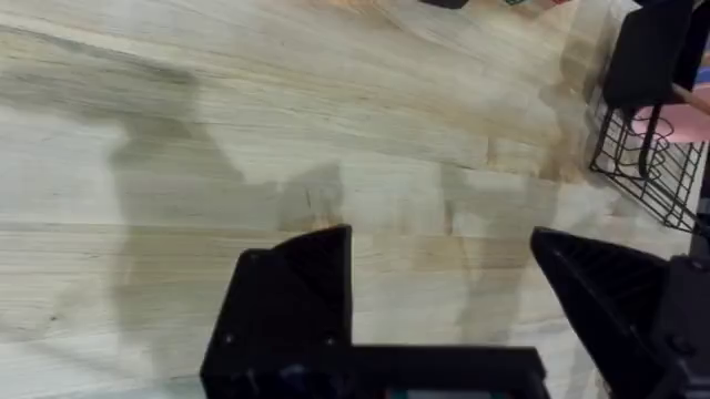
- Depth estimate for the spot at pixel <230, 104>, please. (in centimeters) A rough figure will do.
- Roughly 37 centimeters.
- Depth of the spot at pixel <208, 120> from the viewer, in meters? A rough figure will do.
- Close to 0.36 meters.
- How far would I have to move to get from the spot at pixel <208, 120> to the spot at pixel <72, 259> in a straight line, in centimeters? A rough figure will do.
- Close to 16 centimeters.
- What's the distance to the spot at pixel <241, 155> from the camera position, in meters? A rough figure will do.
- Its depth is about 0.38 meters.
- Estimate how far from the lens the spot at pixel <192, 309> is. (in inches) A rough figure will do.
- The depth is 15 inches.
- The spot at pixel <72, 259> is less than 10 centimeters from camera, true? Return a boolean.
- False
